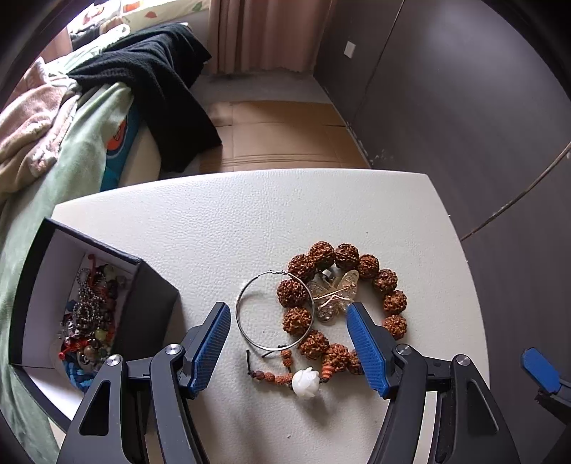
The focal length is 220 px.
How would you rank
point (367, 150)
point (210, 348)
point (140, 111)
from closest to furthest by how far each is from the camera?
point (210, 348) → point (140, 111) → point (367, 150)

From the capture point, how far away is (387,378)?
0.06 metres

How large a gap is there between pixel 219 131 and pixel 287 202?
2.763 ft

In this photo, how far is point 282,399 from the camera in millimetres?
113

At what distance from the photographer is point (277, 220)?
163 millimetres

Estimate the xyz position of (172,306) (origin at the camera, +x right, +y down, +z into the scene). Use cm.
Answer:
(-7.5, 3.8, 12.6)

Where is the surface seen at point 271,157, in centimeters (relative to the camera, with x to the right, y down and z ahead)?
(-6.1, -33.8, 77.7)

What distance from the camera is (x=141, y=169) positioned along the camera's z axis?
0.42 meters

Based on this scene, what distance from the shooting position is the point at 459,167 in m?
0.42

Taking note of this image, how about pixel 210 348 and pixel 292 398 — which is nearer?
pixel 210 348

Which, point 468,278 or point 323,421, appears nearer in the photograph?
point 323,421

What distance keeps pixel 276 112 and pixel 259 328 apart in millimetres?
1052

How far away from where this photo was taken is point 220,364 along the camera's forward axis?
0.12 m

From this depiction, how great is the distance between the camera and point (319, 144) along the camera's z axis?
0.85m

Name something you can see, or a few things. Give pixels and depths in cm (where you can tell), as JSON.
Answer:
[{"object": "gold butterfly brooch", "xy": [335, 294], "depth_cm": 14.0}, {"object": "thin silver hoop earring", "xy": [237, 311]}, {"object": "white table", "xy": [250, 214], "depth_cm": 16.2}, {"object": "black box", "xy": [150, 314], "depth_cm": 9.5}, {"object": "black garment", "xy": [161, 71]}, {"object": "white flower bead", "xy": [306, 382], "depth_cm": 10.2}]

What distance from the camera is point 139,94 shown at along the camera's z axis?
327mm

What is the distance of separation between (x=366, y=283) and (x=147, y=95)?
23.01 inches

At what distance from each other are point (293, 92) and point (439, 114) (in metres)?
0.87
